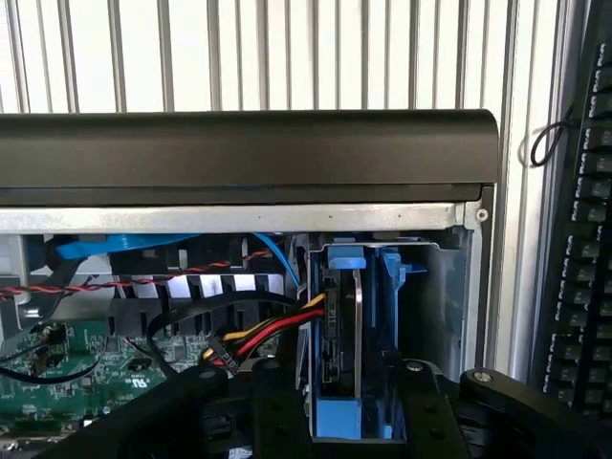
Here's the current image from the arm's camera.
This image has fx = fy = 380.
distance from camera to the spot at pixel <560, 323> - 31.6 centimeters.
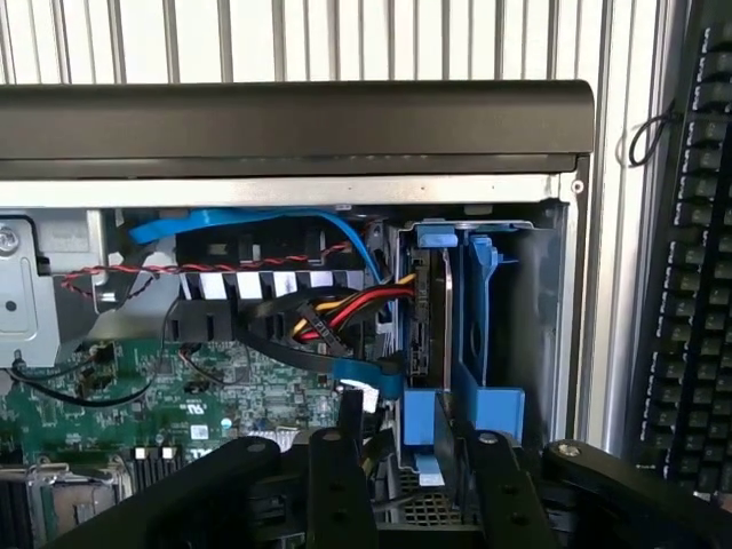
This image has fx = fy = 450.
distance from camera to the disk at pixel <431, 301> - 20.2 centimeters.
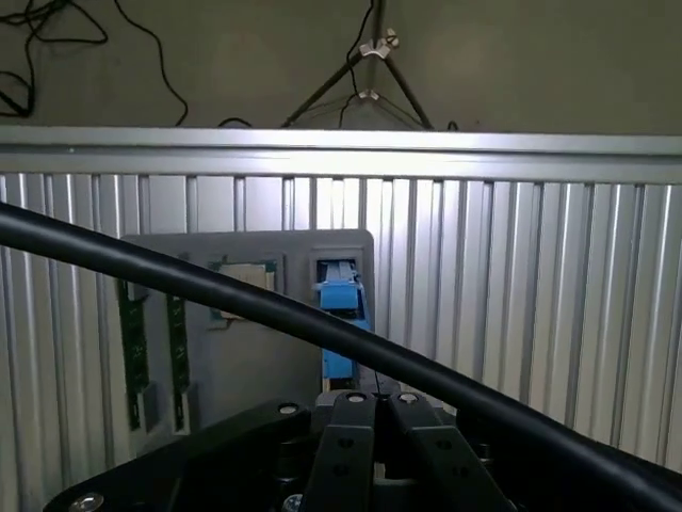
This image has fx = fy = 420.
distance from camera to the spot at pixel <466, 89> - 116.5 centimeters.
